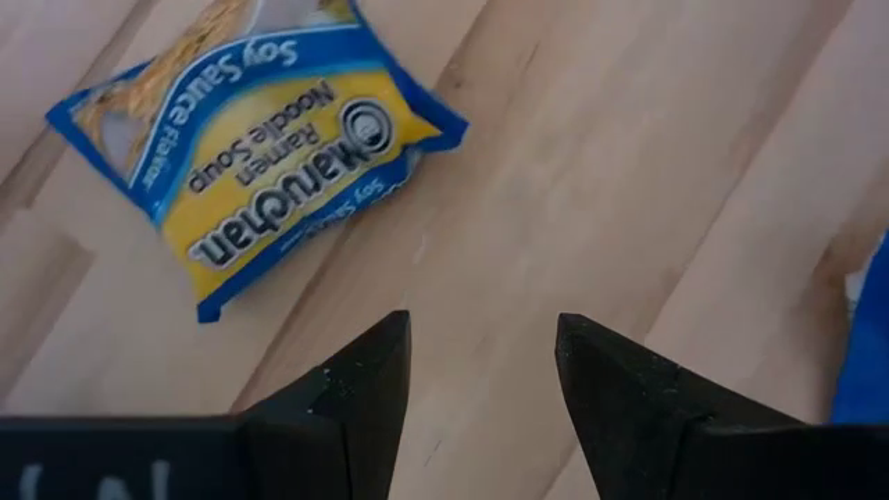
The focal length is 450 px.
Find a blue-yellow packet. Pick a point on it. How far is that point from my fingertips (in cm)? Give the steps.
Where the fingertips would meet: pixel (489, 333), depth ≈ 11.0 cm
Blue-yellow packet: pixel (257, 132), depth ≈ 17.8 cm
Ahead = object depth − fingertip depth = 17.8 − 11.0 = 6.8 cm
Right of the fingertips ≈ -8.6 cm
Down from the fingertips ≈ -6.7 cm
Distance = √(ahead² + right² + down²) = √(6.8² + (-8.6)² + (-6.7)²) = 12.8 cm
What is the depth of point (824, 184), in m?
0.195
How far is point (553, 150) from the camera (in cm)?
20.1
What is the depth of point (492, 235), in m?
0.201
